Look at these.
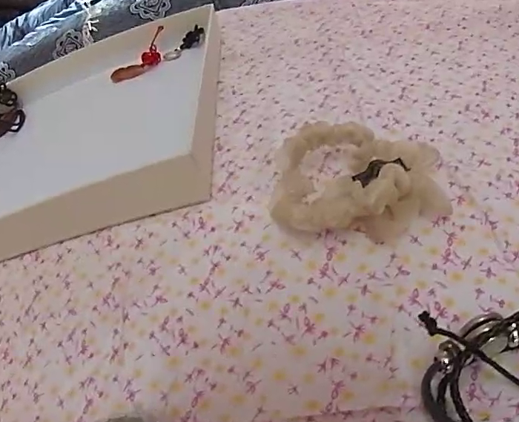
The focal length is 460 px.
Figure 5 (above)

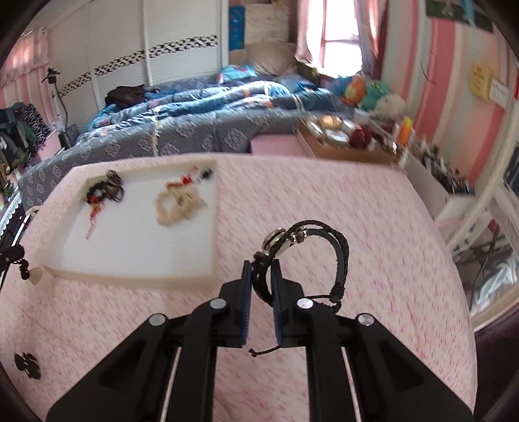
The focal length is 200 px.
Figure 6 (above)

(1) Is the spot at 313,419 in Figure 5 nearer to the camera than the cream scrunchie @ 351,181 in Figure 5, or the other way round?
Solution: The spot at 313,419 in Figure 5.
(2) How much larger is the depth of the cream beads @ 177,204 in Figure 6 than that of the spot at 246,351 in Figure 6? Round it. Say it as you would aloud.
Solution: Thirteen centimetres.
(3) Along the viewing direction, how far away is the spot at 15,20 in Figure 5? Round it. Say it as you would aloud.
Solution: One hundred fifty-six centimetres.
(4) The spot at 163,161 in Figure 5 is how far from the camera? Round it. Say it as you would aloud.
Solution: Twenty-three centimetres.
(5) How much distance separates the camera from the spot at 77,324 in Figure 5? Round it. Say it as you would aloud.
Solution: Twenty-two centimetres.
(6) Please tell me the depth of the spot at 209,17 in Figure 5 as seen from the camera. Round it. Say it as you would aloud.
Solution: Thirty-seven centimetres.
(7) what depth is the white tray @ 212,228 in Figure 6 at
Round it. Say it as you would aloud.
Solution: Twenty-nine centimetres.
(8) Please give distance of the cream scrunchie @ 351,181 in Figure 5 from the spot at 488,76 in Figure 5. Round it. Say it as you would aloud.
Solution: Sixteen centimetres.
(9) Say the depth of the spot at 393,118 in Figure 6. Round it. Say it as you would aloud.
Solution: Seventy-one centimetres.
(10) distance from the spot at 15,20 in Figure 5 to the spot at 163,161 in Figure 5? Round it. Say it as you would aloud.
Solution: One hundred eighty-two centimetres.
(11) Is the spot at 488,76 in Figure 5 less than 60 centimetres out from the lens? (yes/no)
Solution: Yes.
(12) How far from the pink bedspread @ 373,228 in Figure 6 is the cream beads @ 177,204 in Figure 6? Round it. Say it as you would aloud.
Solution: Thirty-three centimetres.
